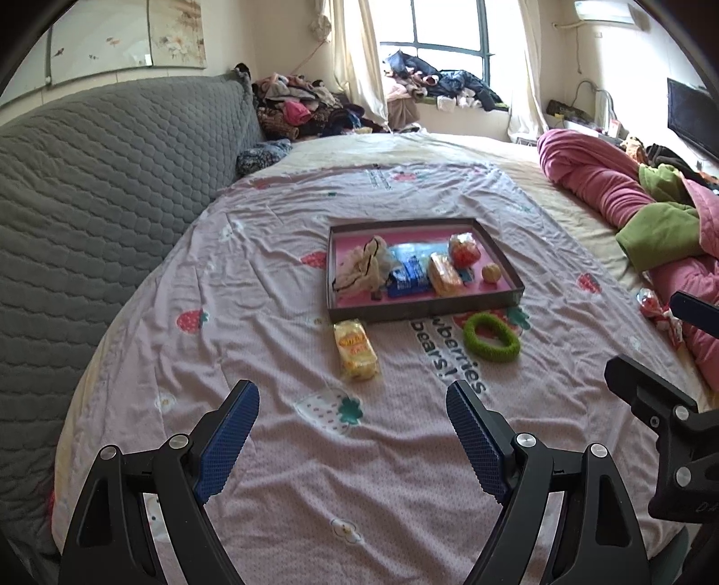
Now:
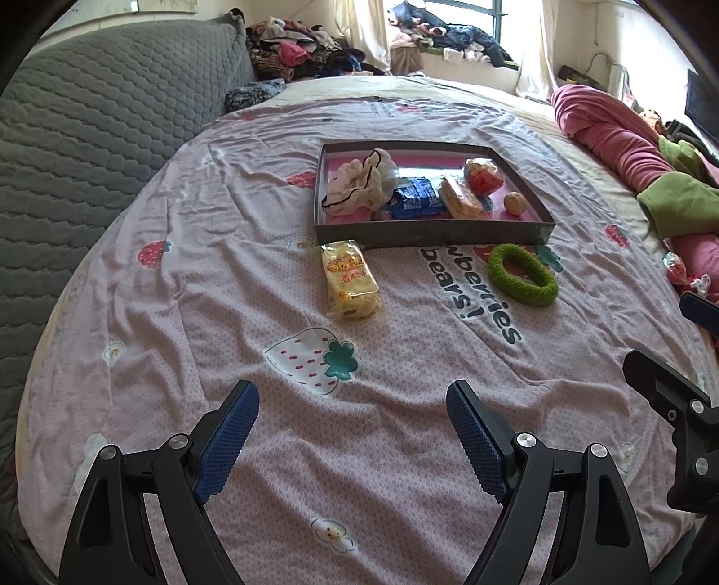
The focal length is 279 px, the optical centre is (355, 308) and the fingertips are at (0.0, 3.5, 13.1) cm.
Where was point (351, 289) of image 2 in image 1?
[357, 360]
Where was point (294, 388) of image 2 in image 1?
[318, 430]
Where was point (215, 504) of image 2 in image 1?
[259, 513]
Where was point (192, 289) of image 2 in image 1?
[232, 356]
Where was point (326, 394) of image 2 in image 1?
[341, 434]
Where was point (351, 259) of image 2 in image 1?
[356, 336]
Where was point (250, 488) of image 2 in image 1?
[287, 499]
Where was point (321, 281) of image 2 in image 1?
[334, 352]
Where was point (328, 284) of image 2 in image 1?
[340, 355]
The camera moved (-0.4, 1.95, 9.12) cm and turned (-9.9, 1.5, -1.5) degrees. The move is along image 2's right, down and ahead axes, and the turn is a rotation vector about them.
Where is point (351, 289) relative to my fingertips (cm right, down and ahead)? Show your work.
Same point in image 1: (357, 360)
Lens distortion: small
With the camera's turn undone = (357, 360) rotated by (9.9, -1.5, 1.5) degrees = (349, 311)
Disparity in y = 311 - 289 = 22 px
Pixels from centre = 311 - 308 = 3 px
Depth = (focal length * move down - pixels from centre * move ahead) / disparity = (279 * 1.95 - 3 * 9.12) / 22 = (544.05 - 27.36) / 22 = 516.69 / 22 = 23.5 cm
Right of the camera = (x - centre x) * depth / focal length = (351 - 355) * 23.5 / 279 = -0.3 cm
Down from the camera = (y - centre y) * depth / focal length = (289 - 308) * 23.5 / 279 = -1.6 cm
From the fingertips = (right, down, depth) - fingertips = (-0.3, -1.6, 23.5) - (0.0, 3.5, 13.1) = (-0.3, -5.1, 10.4) cm
Would the fingertips close on that exact spot? no
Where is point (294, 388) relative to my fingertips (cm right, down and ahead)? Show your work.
Same point in image 1: (318, 430)
Lens distortion: small
With the camera's turn undone = (318, 430) rotated by (9.9, -1.5, 1.5) degrees = (310, 375)
Disparity in x = 310 - 294 = 16 px
Pixels from centre = 310 - 355 = -45 px
Depth = (focal length * move right - pixels from centre * move ahead) / disparity = (279 * (-0.4) - (-45) * 9.12) / 16 = (-111.6 - (-410.4)) / 16 = 298.8 / 16 = 18.7 cm
Right of the camera ≈ -4.3 cm
Down from the camera ≈ 5.5 cm
From the fingertips = (right, down, depth) - fingertips = (-4.3, 5.5, 18.7) - (0.0, 3.5, 13.1) = (-4.3, 2.0, 5.6) cm
Would the fingertips close on that exact spot? no
